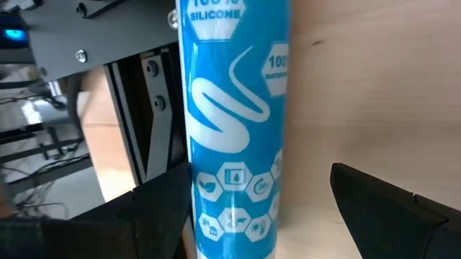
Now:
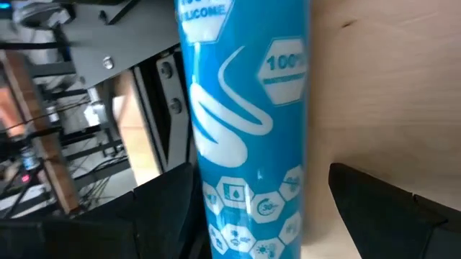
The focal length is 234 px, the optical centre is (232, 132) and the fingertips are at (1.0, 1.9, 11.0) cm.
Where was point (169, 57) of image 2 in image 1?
[156, 56]
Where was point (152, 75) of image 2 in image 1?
[131, 73]
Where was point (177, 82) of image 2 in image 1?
[163, 80]
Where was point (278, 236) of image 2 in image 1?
[268, 212]
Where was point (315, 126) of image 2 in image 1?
[288, 124]
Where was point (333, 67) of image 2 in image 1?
[305, 75]
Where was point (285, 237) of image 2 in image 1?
[272, 213]
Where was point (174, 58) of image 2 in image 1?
[161, 58]
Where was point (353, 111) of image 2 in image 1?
[318, 113]
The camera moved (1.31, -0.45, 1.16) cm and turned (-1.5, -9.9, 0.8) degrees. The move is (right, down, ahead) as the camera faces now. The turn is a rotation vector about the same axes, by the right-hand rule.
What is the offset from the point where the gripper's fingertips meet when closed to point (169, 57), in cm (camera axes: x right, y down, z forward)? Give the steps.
Match in image 1: (156, 56)
Lens distortion: small
Without the rotation = (156, 56) rotated by (1.5, 9.9, -0.8) degrees = (197, 53)
Disparity in x = 197 - 169 = 28 px
Pixels from centre = 197 - 232 = -35 px
Depth = (focal length × move right - pixels from centre × move ahead) / disparity = (234 × 1.31 - (-35) × 1.16) / 28 = (306.54 - (-40.6)) / 28 = 347.14 / 28 = 12.4 cm
Right of the camera = (x - centre x) × depth / focal length = (169 - 232) × 12.4 / 234 = -3.3 cm
Down from the camera = (y - centre y) × depth / focal length = (57 - 132) × 12.4 / 234 = -4.0 cm
From the fingertips = (right, down, depth) - fingertips = (-3.3, -4.0, 12.4) - (1.0, 1.9, 11.0) = (-4.3, -5.9, 1.4) cm
Would closing now pinch that exact spot? no
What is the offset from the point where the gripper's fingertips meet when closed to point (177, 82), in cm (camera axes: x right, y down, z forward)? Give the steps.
Match in image 1: (163, 80)
Lens distortion: small
Without the rotation = (163, 80) rotated by (1.5, 9.9, -0.8) degrees = (204, 76)
Disparity in x = 204 - 177 = 27 px
Pixels from centre = 204 - 232 = -28 px
Depth = (focal length × move right - pixels from centre × move ahead) / disparity = (234 × 1.31 - (-28) × 1.16) / 27 = (306.54 - (-32.48)) / 27 = 339.02 / 27 = 12.6 cm
Right of the camera = (x - centre x) × depth / focal length = (177 - 232) × 12.6 / 234 = -3.0 cm
Down from the camera = (y - centre y) × depth / focal length = (82 - 132) × 12.6 / 234 = -2.7 cm
From the fingertips = (right, down, depth) - fingertips = (-3.0, -2.7, 12.6) - (1.0, 1.9, 11.0) = (-4.0, -4.6, 1.6) cm
Would closing now pinch that exact spot? no
